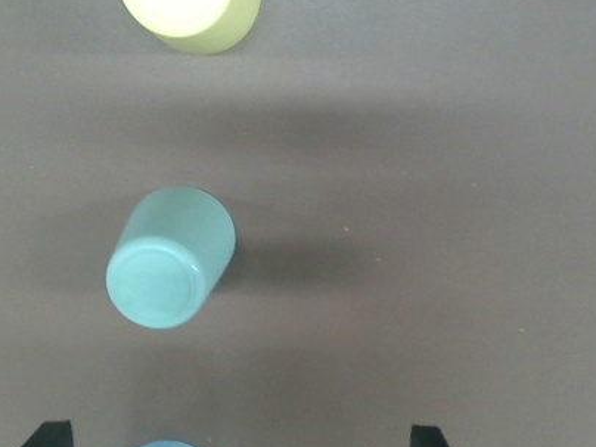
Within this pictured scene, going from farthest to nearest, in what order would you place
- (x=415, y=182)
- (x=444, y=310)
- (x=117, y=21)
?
(x=444, y=310)
(x=415, y=182)
(x=117, y=21)

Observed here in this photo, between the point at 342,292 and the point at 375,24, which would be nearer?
the point at 375,24

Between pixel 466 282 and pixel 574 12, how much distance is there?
18.9 cm

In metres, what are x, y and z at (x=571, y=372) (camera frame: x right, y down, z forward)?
(0.209, 0.114, 0.437)

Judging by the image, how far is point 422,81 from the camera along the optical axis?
370 mm

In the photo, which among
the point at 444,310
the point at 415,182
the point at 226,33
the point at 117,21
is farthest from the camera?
the point at 444,310

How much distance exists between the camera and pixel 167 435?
448 millimetres

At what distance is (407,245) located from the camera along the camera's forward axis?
403 millimetres

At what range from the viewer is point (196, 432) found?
448 mm

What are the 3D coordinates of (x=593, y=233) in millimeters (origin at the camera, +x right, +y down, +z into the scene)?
(207, 7, 403)

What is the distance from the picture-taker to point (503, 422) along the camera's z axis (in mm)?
449

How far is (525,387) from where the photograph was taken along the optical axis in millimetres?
440

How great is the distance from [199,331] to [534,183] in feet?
0.85

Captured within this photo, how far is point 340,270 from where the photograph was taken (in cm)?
40.8

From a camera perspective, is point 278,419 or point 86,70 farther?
point 278,419

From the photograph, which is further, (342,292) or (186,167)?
(342,292)

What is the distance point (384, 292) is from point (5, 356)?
289 millimetres

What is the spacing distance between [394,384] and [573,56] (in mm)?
260

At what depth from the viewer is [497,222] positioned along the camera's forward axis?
39.9cm

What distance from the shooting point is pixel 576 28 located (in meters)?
0.36

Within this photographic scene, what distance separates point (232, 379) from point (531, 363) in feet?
0.75

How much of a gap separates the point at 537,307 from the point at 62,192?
348mm

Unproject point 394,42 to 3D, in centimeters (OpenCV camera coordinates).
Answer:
(6.1, -11.4, 36.2)
